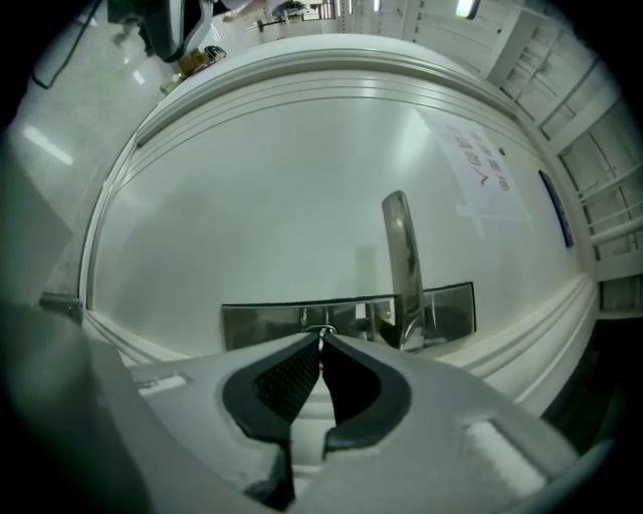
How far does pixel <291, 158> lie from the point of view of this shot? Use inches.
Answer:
8.7 in
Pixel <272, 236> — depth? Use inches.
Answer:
7.6 in
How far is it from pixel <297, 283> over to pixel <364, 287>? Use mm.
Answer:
78 mm
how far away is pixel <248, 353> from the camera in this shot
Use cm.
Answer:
6.3 cm
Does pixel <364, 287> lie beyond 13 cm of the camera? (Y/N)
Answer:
Y
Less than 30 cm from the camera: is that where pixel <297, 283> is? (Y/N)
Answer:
Y
